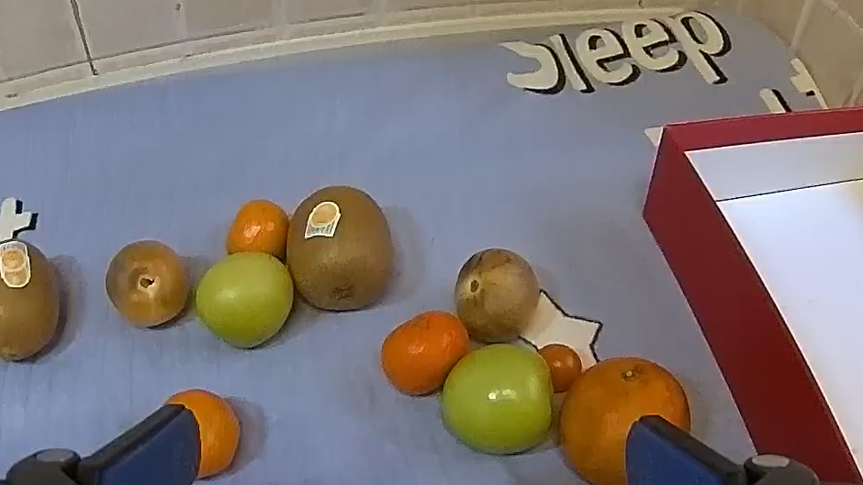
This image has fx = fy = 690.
Q: If a scanner read the photo column by column starting from the left, which would it reach first: the round brown fruit at pixel x=145, y=272 or the green fruit at pixel x=497, y=389?
(1) the green fruit
(2) the round brown fruit
A: (2)
Q: From which side should air be blown at the round brown fruit at pixel x=145, y=272 to move it away from the photo's middle, left or right?
(1) left
(2) right
A: (2)
